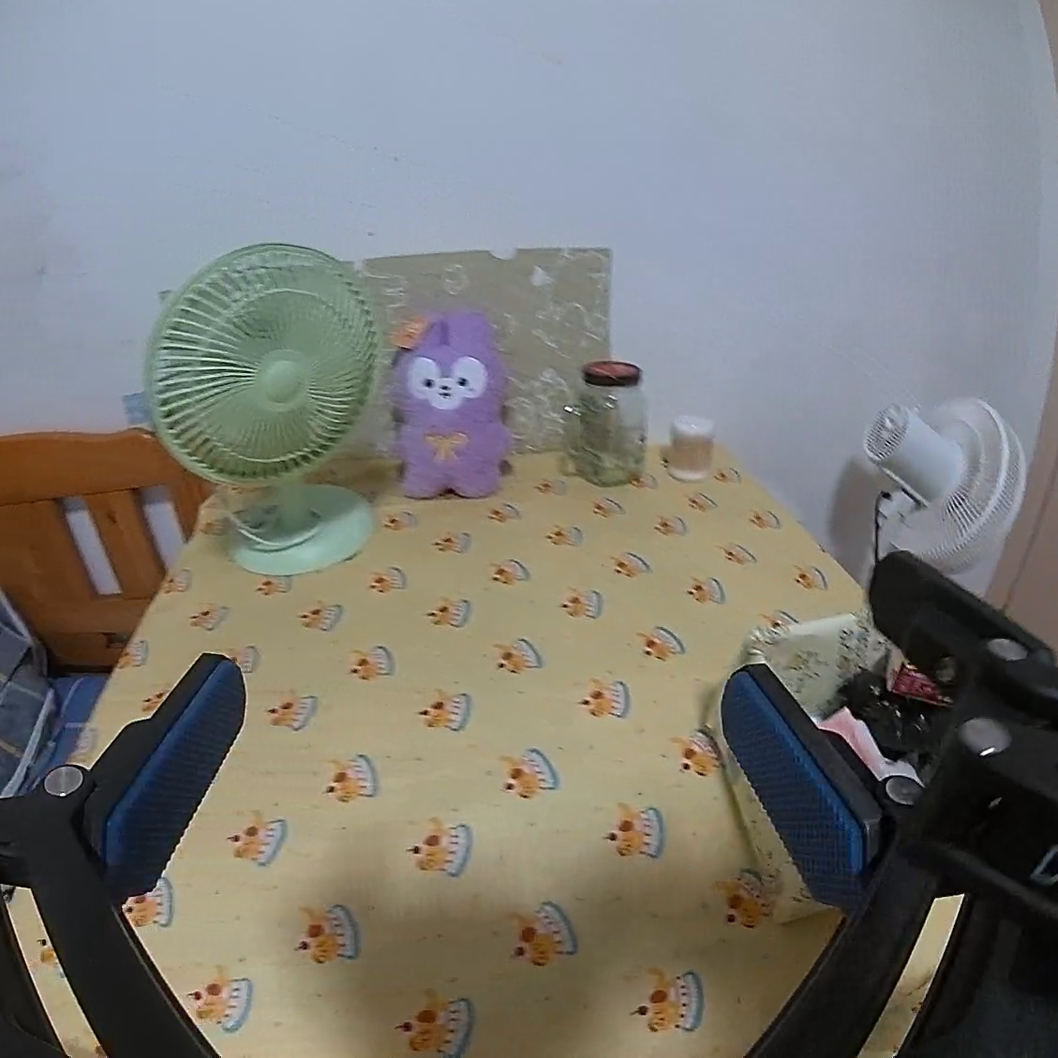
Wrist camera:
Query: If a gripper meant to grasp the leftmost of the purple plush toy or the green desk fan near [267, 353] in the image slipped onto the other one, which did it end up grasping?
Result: the purple plush toy
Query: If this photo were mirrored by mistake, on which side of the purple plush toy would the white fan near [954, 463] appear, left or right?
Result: left
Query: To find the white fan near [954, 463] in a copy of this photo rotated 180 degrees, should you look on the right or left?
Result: left
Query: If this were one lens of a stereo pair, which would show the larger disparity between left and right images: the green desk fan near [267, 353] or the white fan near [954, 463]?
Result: the green desk fan
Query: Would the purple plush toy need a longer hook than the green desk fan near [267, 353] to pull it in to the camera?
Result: yes
